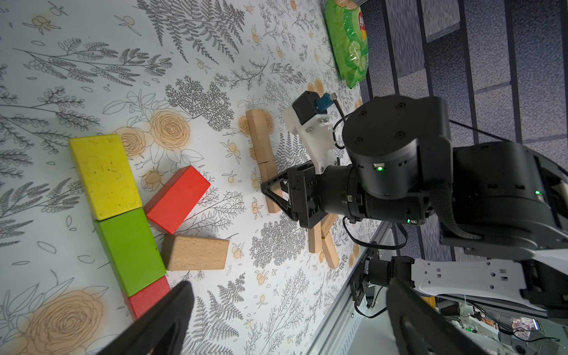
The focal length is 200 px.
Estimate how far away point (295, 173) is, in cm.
24.0
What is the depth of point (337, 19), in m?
0.491
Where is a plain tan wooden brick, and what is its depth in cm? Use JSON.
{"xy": [188, 253], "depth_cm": 19.3}
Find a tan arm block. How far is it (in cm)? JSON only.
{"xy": [330, 252], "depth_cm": 41.5}
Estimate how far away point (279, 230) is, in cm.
32.9
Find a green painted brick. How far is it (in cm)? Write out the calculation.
Location: (125, 234)
Opposite edges: (117, 215), (147, 285)
Size in pixels = √((147 − 117)² + (285 − 215)²) = 76 px
Actual size ≈ 5.9 cm
Depth = focal length × actual size / size in pixels = 200 × 5.9 / 76 = 15.5 cm
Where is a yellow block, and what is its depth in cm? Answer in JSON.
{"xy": [97, 152], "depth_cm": 15.1}
